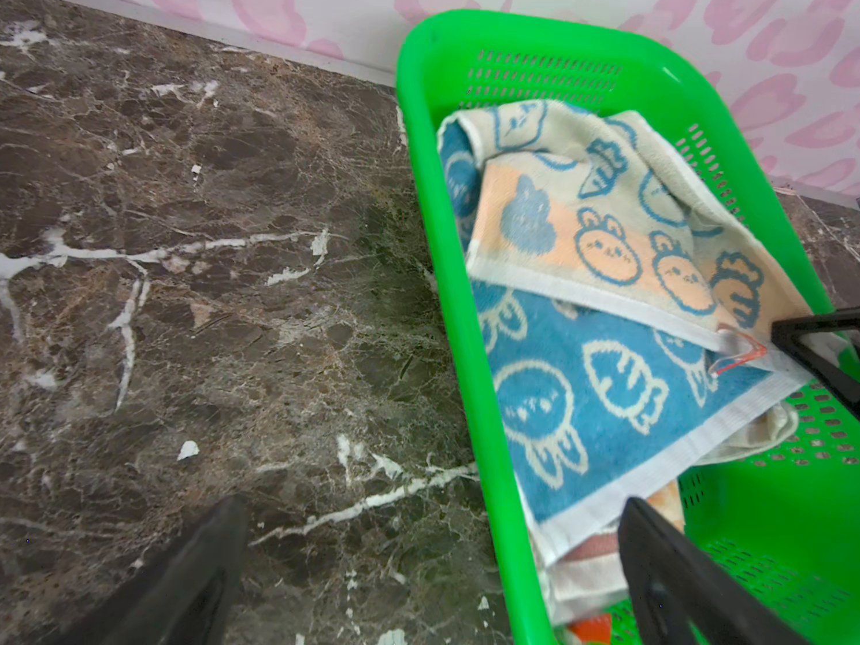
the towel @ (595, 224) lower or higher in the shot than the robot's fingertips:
higher
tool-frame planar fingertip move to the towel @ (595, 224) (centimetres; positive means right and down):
[+11.7, -1.0]
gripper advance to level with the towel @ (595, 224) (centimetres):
19.6
